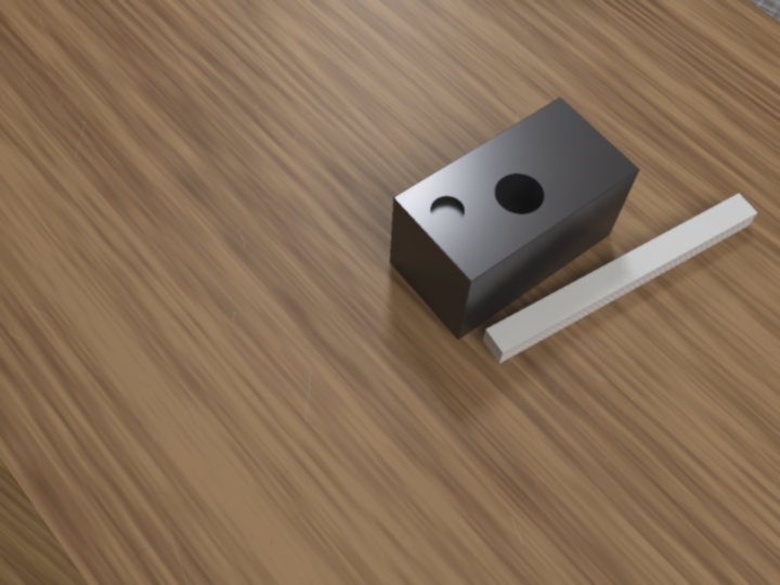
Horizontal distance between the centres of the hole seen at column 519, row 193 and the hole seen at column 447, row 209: 3 centimeters
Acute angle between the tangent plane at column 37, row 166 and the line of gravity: 90°
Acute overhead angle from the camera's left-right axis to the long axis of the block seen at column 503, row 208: 37°
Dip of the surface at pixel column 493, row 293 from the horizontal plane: 90°
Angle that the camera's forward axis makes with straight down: 29°
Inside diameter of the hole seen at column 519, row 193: 2 centimeters
